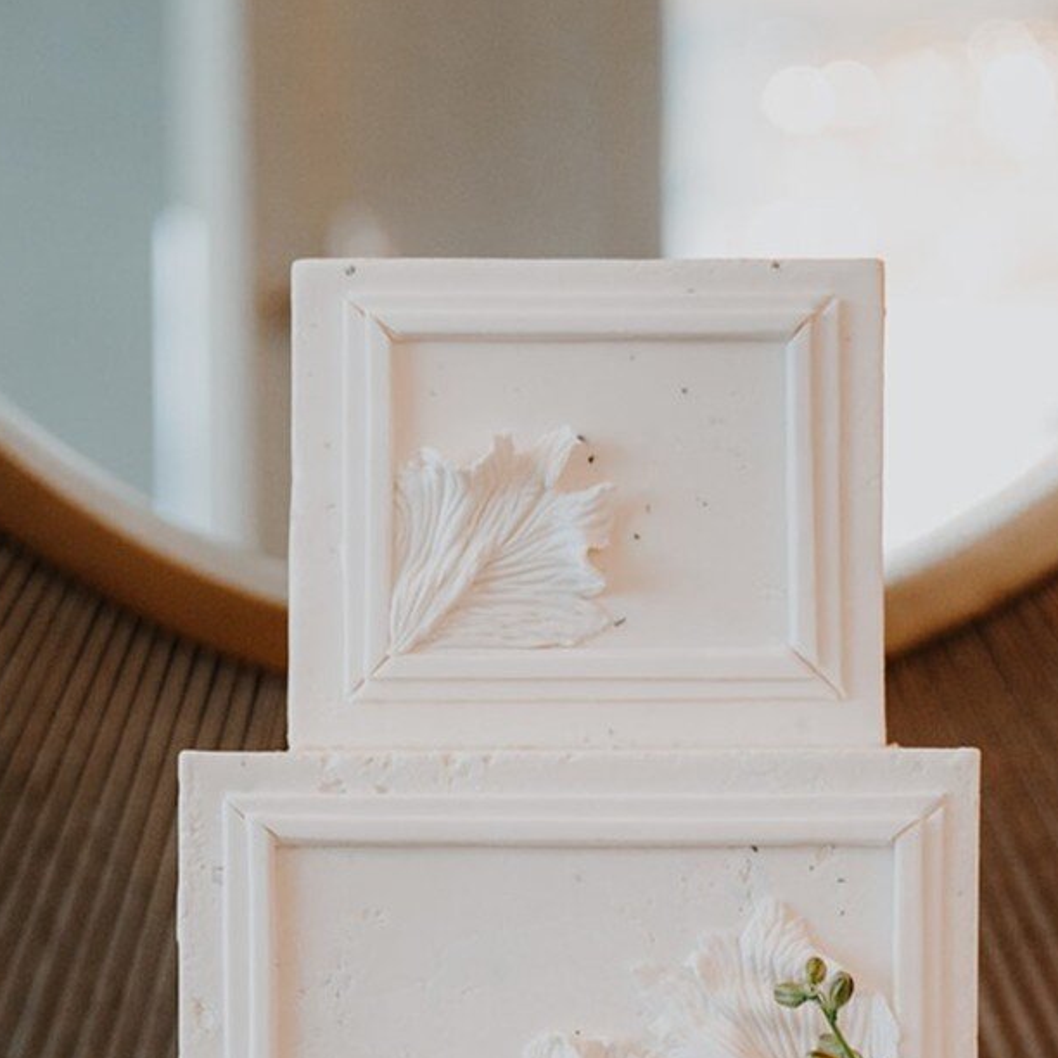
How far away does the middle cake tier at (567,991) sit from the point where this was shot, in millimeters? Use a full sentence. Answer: The middle cake tier at (567,991) sits 902 mm from the camera.
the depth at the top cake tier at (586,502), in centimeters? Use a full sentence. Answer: Seen from the camera, the top cake tier at (586,502) lies at a depth of 90.2 cm.
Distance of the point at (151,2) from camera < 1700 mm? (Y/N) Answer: Y
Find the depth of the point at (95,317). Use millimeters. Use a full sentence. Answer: In camera coordinates, the point at (95,317) has a depth of 1095 mm.
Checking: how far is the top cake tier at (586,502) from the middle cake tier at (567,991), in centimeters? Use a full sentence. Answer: The Euclidean distance from the top cake tier at (586,502) to the middle cake tier at (567,991) measures 12.6 cm.
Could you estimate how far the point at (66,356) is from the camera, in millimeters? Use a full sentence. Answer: Along the camera's viewing axis, the point at (66,356) is 1096 mm out.
